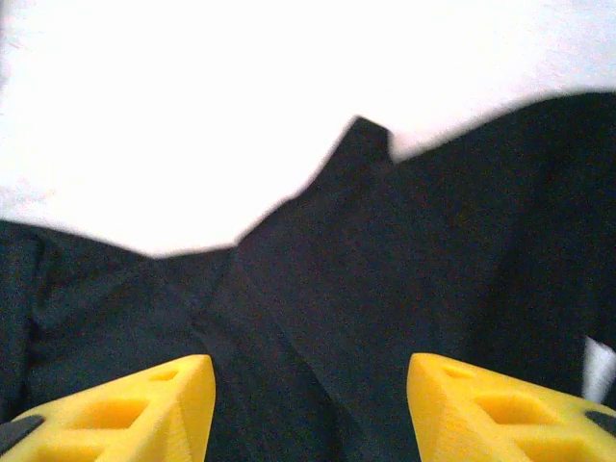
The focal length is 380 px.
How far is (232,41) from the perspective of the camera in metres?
0.253

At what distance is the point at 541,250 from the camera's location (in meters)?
0.180

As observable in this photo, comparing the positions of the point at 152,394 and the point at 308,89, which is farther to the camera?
the point at 308,89

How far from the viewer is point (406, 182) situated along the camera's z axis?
0.198m

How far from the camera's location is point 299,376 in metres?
0.209

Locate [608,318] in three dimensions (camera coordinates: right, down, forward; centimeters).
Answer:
(13.6, 3.8, 16.7)

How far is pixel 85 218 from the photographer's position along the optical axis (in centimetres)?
28.9

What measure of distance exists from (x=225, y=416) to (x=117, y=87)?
0.249 meters

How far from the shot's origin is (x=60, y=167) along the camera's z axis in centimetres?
30.3

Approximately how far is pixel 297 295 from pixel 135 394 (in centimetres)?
14.3

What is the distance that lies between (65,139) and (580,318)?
0.363 m

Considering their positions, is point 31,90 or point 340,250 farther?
point 31,90

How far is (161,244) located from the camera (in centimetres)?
26.1

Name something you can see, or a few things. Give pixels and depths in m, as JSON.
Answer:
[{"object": "black shirt", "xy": [385, 289], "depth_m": 0.200}]

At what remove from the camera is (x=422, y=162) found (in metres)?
0.200

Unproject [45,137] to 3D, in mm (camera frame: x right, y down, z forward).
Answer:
(-214, -79, 311)

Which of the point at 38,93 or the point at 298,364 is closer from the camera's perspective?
the point at 298,364

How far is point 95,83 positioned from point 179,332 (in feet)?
0.682
